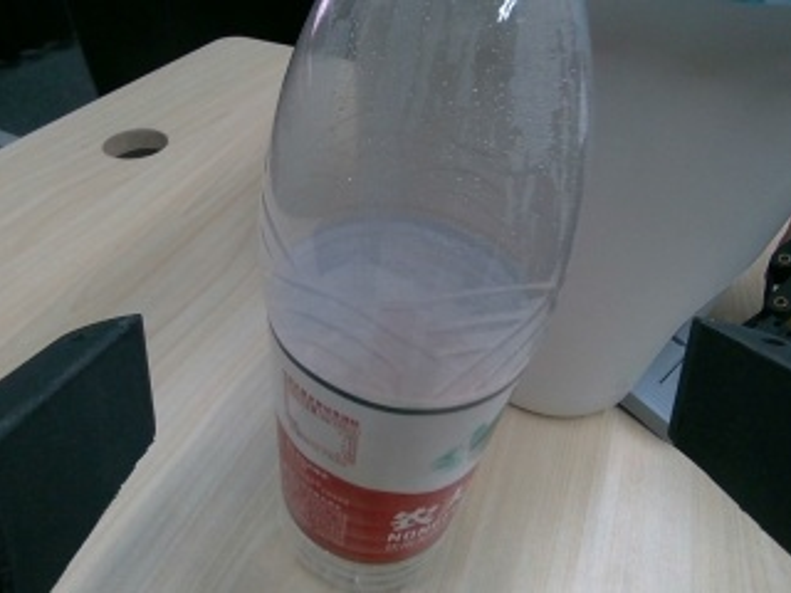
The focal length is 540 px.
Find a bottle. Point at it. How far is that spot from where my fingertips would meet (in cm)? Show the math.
Where the fingertips would meet: at (409, 332), depth ≈ 11.4 cm
Bottle: at (426, 151), depth ≈ 8.3 cm
Ahead = object depth − fingertip depth = 8.3 − 11.4 = -3.1 cm
Right of the fingertips ≈ 0.0 cm
Down from the fingertips ≈ -3.0 cm
Distance = √(ahead² + right² + down²) = √((-3.1)² + 0.0² + (-3.0)²) = 4.3 cm
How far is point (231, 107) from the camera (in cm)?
47.6
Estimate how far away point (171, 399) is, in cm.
25.4
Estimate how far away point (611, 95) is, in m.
0.151
